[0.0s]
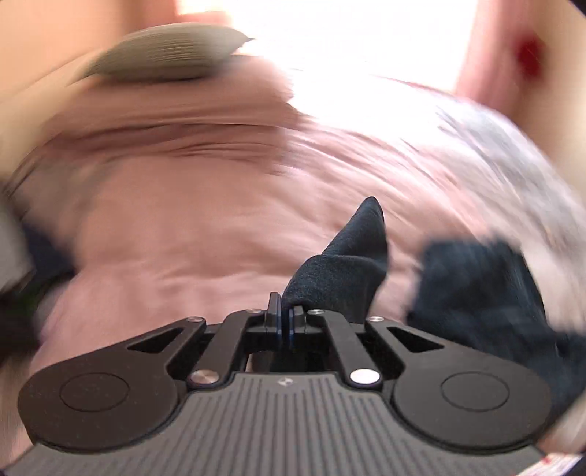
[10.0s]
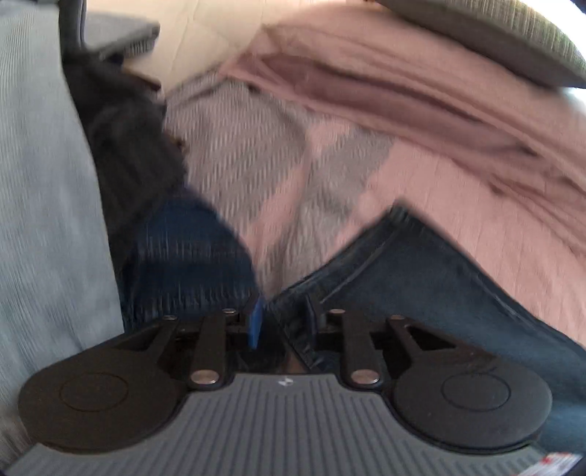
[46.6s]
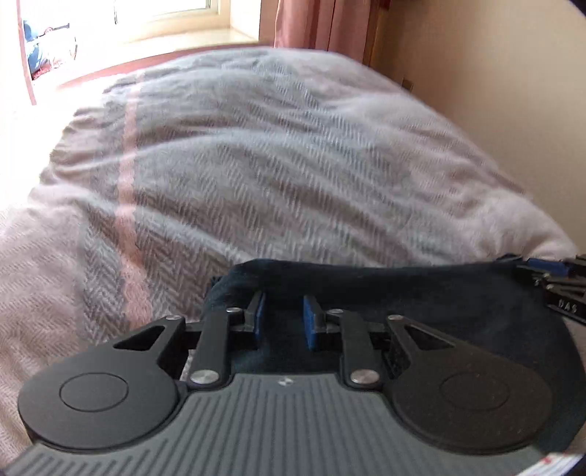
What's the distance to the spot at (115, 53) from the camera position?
108.1 cm

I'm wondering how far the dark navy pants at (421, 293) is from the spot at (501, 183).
26.2 cm

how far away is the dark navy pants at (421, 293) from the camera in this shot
17.5 cm

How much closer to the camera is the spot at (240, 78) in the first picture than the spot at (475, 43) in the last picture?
23.2 cm

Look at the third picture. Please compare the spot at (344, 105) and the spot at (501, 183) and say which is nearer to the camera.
the spot at (501, 183)

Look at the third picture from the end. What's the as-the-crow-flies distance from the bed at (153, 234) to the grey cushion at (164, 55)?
40.3 cm

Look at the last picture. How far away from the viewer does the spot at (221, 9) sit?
134.9 cm

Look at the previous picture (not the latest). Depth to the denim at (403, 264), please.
19.6 cm

